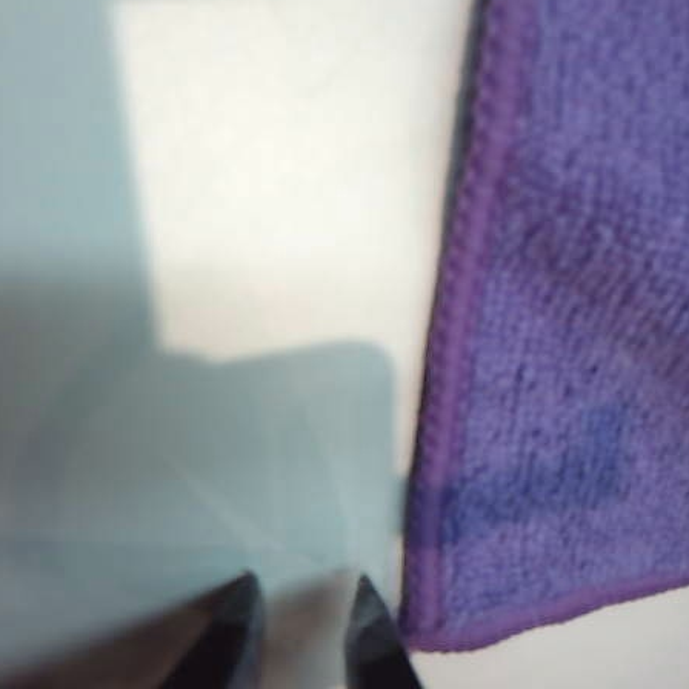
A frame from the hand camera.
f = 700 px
in-hand camera vertical offset from the gripper's centerline to the cloth seen at (634, 431) - Up by 0.012 meters.
fingertip approach offset of the cloth seen at (634, 431) - 0.023 meters.
hand lateral shift for the cloth seen at (634, 431) - Right by 0.050 meters.
